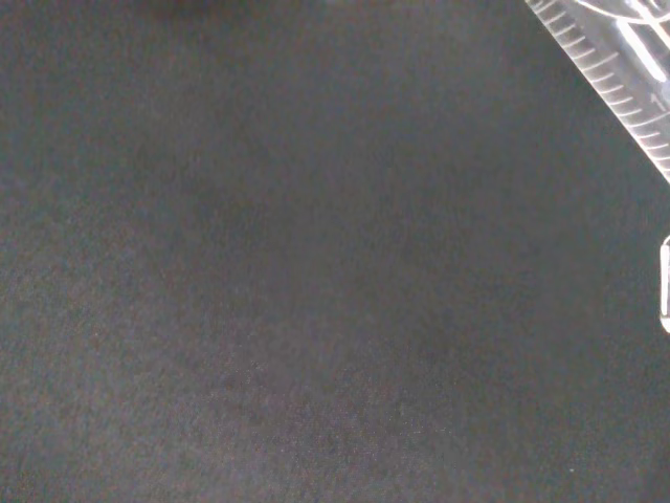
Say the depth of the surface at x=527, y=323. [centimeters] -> 23.9
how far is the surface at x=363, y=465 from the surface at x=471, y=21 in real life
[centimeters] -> 17.5
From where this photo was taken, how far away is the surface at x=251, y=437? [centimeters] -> 24.0
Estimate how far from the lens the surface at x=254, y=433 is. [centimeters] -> 24.0
